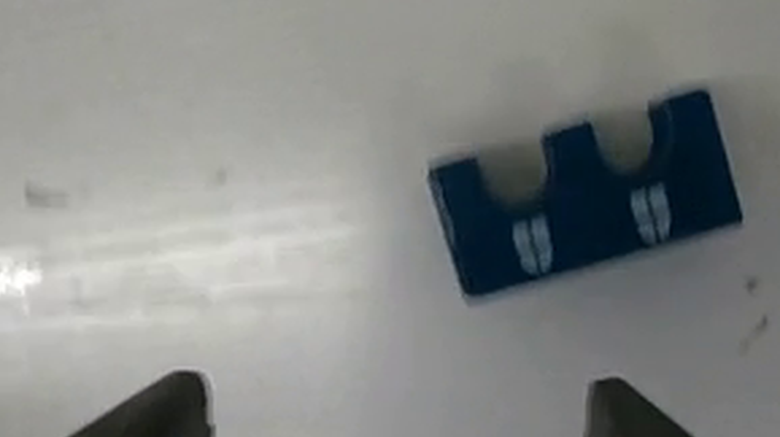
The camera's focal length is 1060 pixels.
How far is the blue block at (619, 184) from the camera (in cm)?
21.3
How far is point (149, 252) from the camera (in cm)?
25.3
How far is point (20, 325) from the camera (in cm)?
25.7
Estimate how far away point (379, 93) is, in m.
0.245
